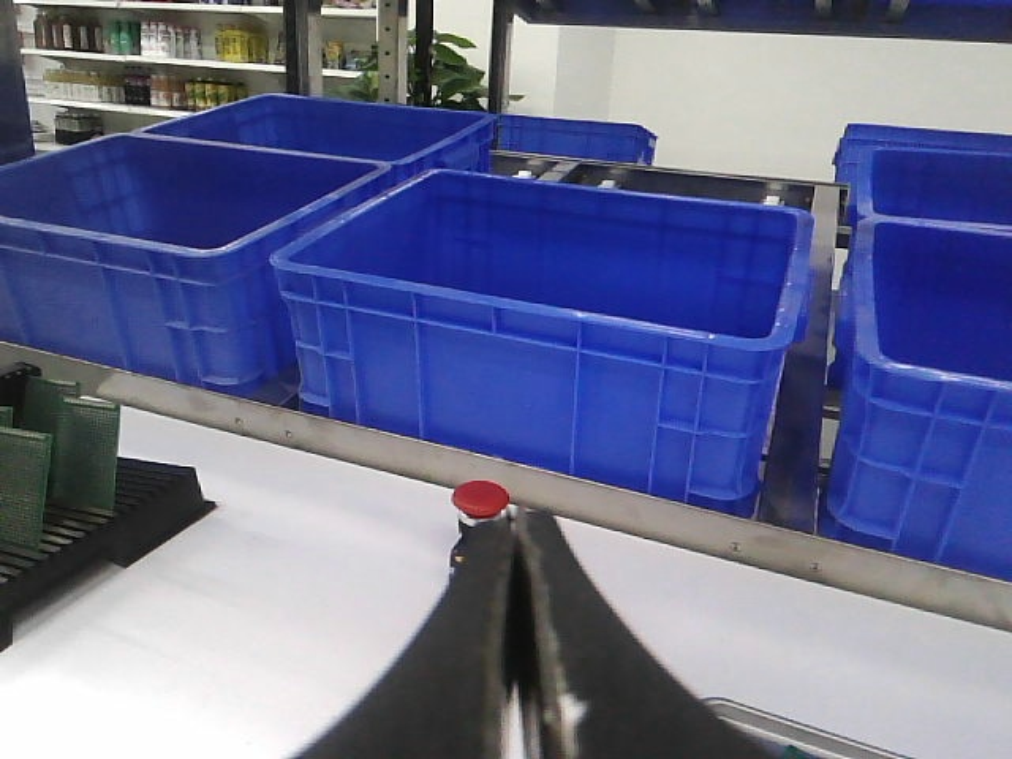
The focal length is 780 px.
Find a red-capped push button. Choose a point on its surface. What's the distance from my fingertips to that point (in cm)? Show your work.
Where the fingertips would meet: at (521, 575), depth ≈ 11.7 cm
Red-capped push button: at (483, 498), depth ≈ 52.1 cm
Ahead = object depth - fingertip depth = 52.1 - 11.7 = 40.4 cm
Right of the fingertips ≈ -1.5 cm
Down from the fingertips ≈ 6.0 cm
Straight-line distance = √(ahead² + right² + down²) = √(40.4² + (-1.5)² + 6.0²) = 40.9 cm
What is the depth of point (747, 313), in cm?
83.6
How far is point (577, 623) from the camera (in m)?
0.082
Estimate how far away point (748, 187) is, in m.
1.399
